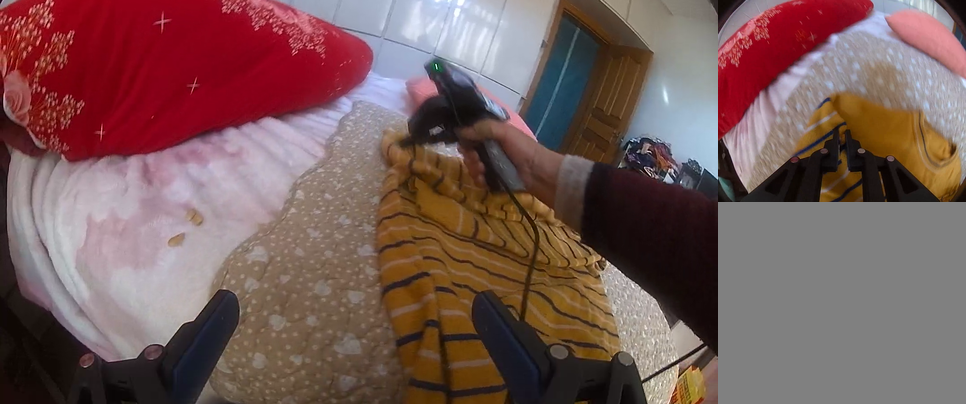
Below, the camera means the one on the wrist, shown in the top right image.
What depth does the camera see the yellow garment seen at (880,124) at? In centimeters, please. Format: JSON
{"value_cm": 12}
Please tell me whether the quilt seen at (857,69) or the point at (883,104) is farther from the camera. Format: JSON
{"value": "quilt seen at (857,69)"}
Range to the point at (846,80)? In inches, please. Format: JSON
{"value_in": 7}
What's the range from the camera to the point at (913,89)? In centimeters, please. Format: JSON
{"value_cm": 15}
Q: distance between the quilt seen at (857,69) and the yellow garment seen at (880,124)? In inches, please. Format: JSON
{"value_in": 5}
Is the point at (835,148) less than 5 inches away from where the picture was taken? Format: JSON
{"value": true}
